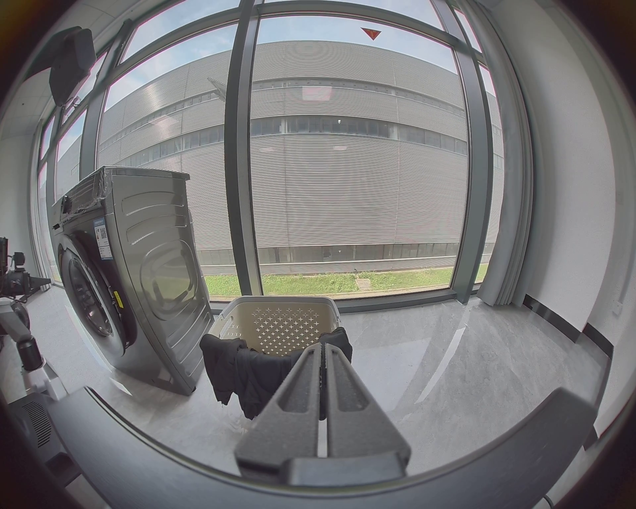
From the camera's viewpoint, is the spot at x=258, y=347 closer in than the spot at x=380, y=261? yep
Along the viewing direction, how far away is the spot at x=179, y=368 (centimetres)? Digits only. 44.6
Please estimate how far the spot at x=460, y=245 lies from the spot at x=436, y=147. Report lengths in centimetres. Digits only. 69.8
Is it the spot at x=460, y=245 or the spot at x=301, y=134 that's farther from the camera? spot at x=460, y=245
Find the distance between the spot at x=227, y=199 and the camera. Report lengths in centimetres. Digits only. 72.2
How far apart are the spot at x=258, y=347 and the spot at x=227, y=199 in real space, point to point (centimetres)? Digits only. 68.1
